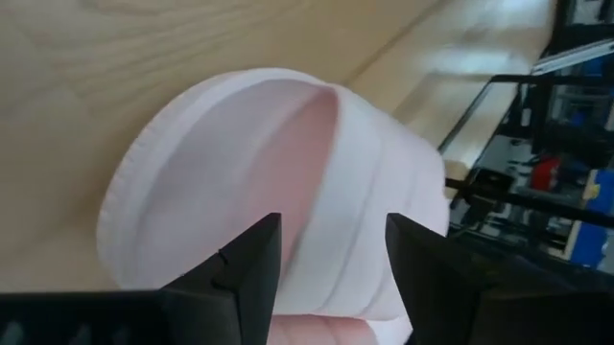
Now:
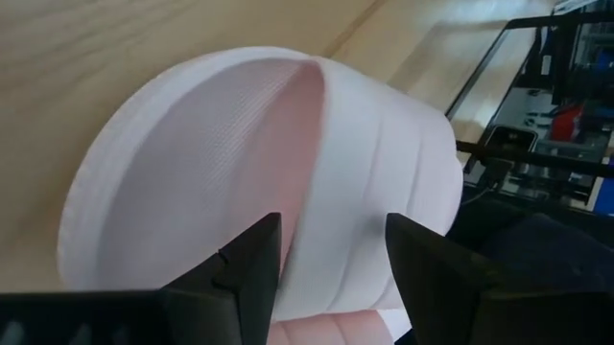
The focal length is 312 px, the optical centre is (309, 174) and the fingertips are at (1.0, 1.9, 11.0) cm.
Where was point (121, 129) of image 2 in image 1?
[163, 132]
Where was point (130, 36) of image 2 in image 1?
[182, 61]
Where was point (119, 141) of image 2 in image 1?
[162, 145]
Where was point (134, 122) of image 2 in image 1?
[174, 126]
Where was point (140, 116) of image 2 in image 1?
[179, 121]
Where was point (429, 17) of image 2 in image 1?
[425, 65]
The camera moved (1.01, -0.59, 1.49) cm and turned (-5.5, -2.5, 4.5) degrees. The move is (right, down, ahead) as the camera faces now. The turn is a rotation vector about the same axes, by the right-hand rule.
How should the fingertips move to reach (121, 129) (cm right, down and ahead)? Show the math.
Same point in image 1: (163, 132)
Lens distortion: small
Without the rotation = (163, 132) rotated by (5.5, 2.5, -4.5) degrees = (173, 113)
Shift in x = 173 - 121 = 52 px
Pixels from centre = 173 - 309 = -136 px
Depth = (focal length · move right - pixels from centre · move ahead) / shift = (312 · 1.01 - (-136) · 1.49) / 52 = (315.12 - (-202.64)) / 52 = 517.76 / 52 = 10.0 cm
Right of the camera = (x - centre x) · depth / focal length = (121 - 309) · 10.0 / 312 = -6.0 cm
Down from the camera = (y - centre y) · depth / focal length = (129 - 174) · 10.0 / 312 = -1.4 cm
From the fingertips = (right, down, depth) - fingertips = (-6.0, -1.4, 10.0) - (1.0, 1.9, 11.0) = (-7.0, -3.3, -1.0) cm
If I closed now, would that point be between the fingertips? no
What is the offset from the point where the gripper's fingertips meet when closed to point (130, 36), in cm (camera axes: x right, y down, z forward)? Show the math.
Same point in image 1: (182, 61)
Lens distortion: small
Without the rotation = (182, 61) rotated by (5.5, 2.5, -4.5) degrees = (183, 38)
Shift in x = 183 - 130 = 53 px
Pixels from centre = 183 - 309 = -126 px
Depth = (focal length · move right - pixels from centre · move ahead) / shift = (312 · 1.01 - (-126) · 1.49) / 53 = (315.12 - (-187.74)) / 53 = 502.86 / 53 = 9.5 cm
Right of the camera = (x - centre x) · depth / focal length = (130 - 309) · 9.5 / 312 = -5.5 cm
Down from the camera = (y - centre y) · depth / focal length = (36 - 174) · 9.5 / 312 = -4.2 cm
From the fingertips = (right, down, depth) - fingertips = (-5.5, -4.2, 9.5) - (1.0, 1.9, 11.0) = (-6.5, -6.1, -1.5) cm
If I closed now, would that point be between the fingertips? no
